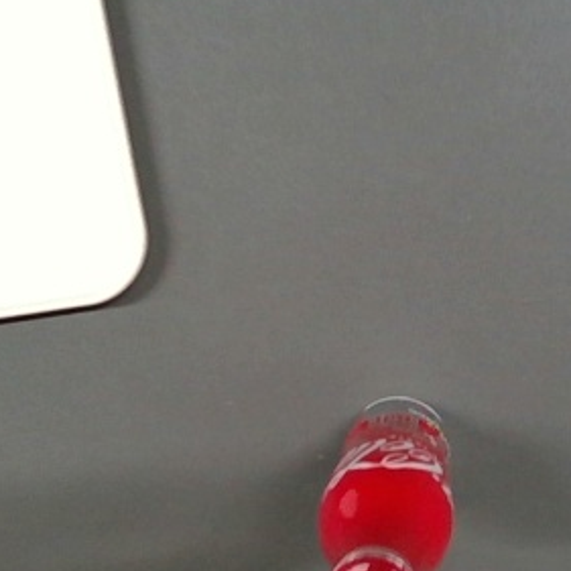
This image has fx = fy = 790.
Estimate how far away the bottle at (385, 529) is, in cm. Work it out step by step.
True size ~ 4.8 cm
Edge pixels: (320, 529), (452, 529)
Size in pixels = 452 - 320 = 132 px
Distance = focal length * true size / size in pixels = 790 * 4.8 / 132 = 28.7 cm
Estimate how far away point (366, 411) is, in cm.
39.3
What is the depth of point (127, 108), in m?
0.38
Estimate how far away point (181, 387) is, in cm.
40.2
